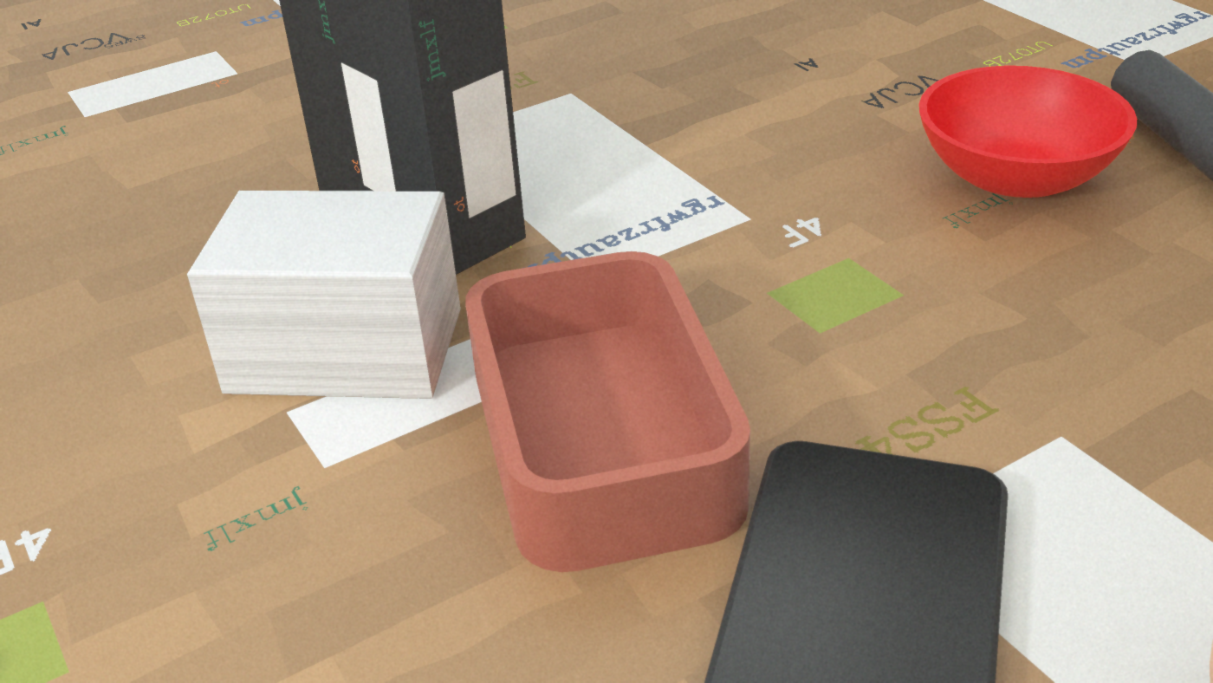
breadth of the tray: 70 mm
the block at pixel [328, 293] depth from viewpoint: 397 mm
the tray vs the bowl closest: the tray
d(the tray at pixel [606, 406], the block at pixel [328, 293]): 93 mm
